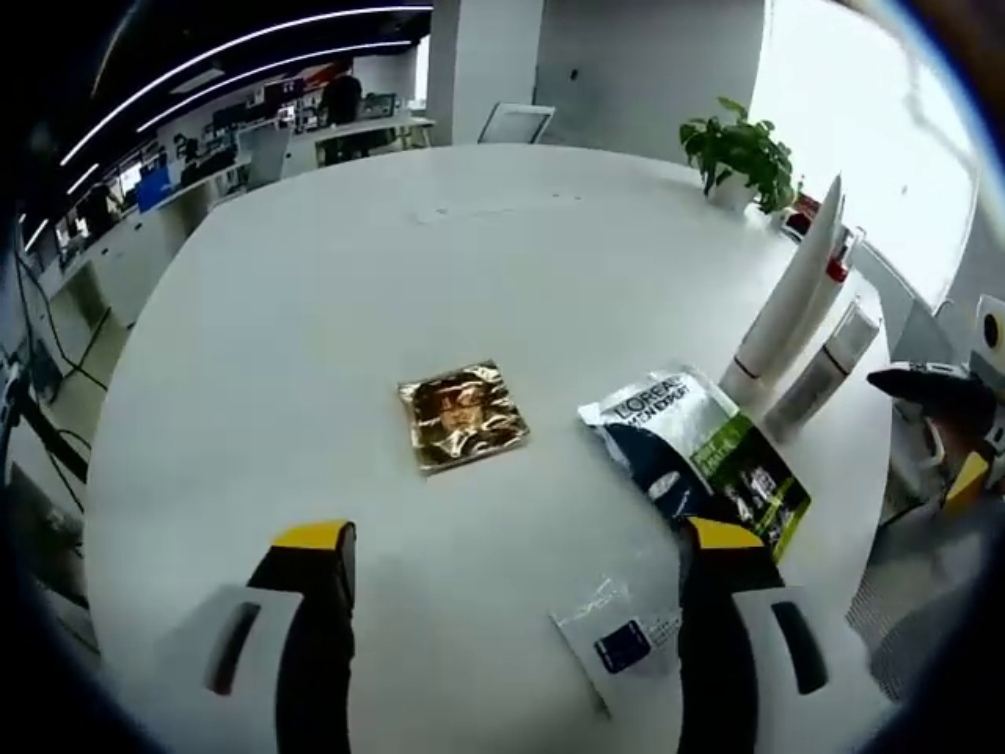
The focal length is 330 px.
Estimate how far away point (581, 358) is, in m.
0.23
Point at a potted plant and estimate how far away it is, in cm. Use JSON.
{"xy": [745, 165], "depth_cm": 56.3}
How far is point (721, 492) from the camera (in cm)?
16.2
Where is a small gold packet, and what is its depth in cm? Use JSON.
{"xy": [465, 417], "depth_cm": 19.2}
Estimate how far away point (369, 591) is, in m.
0.12
